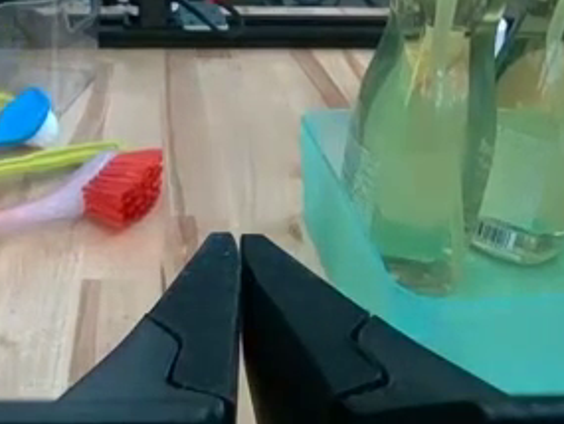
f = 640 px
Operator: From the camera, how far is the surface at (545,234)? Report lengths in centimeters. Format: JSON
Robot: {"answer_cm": 37.1}
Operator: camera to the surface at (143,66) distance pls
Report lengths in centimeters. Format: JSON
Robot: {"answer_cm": 64.9}
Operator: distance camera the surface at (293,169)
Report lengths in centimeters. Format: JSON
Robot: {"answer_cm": 48.4}
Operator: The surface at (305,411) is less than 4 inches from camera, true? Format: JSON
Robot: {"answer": true}
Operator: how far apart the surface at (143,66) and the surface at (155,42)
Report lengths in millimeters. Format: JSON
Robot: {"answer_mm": 61}
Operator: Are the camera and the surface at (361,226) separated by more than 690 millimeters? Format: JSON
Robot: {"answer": false}
